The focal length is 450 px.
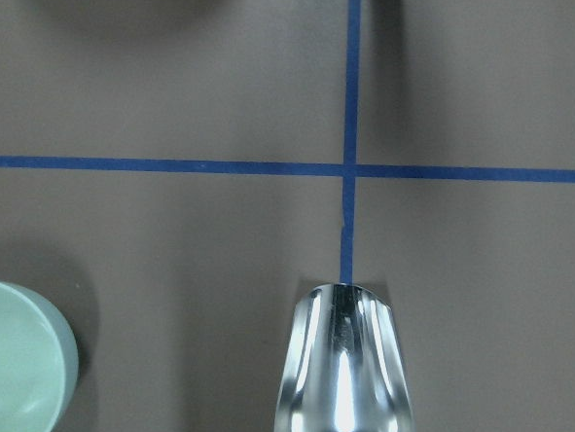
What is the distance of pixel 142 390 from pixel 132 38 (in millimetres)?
297

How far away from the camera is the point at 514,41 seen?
1.158 feet

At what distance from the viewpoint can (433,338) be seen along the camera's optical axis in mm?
352

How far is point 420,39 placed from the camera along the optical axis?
14.17 inches

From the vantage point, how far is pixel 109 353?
0.378m

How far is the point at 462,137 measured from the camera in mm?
355

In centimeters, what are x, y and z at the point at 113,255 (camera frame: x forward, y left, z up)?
(38.1, 14.7, -3.3)

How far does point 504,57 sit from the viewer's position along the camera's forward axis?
13.92 inches

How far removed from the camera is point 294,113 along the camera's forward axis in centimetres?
37.0

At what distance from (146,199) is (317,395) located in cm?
20.7

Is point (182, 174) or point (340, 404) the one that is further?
point (182, 174)

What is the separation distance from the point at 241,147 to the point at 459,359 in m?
0.242

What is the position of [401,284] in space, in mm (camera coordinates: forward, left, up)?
(356, -90, -54)

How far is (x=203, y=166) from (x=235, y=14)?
132mm

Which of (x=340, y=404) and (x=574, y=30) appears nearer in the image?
(x=340, y=404)

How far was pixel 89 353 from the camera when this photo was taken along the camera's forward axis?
1.247ft

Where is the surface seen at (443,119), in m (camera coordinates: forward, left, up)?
(0.357, -0.125, 0.077)

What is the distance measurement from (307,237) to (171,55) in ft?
0.634

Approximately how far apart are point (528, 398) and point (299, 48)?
0.331 m

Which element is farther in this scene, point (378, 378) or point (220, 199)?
point (220, 199)

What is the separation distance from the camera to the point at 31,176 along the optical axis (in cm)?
39.2
